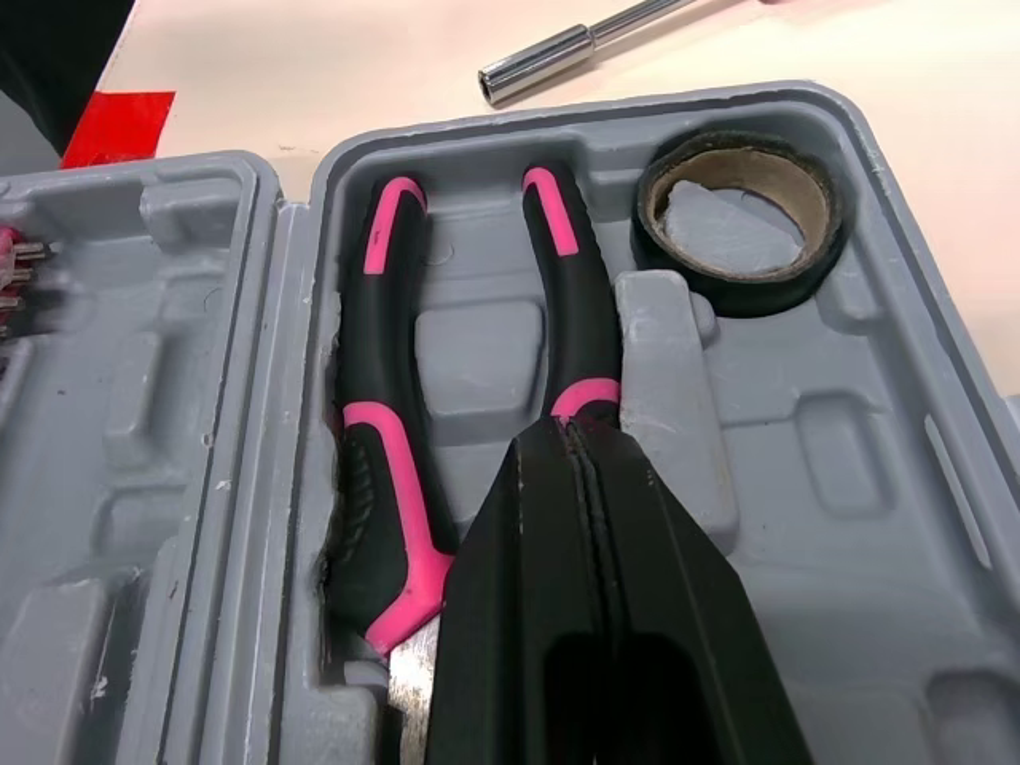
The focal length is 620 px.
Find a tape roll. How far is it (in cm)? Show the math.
Position in the image: (756, 163)
Edges: (651, 164), (825, 272)
Span in the image = √((825 - 651)² + (272 - 164)²) = 205 px
True span ≈ 4.1 cm
Distance from the camera = focal length · true span / span in the image = 620 · 4.1 / 205 = 12.4 cm
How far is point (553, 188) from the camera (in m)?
0.131
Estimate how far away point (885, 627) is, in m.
0.092
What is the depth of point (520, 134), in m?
0.132
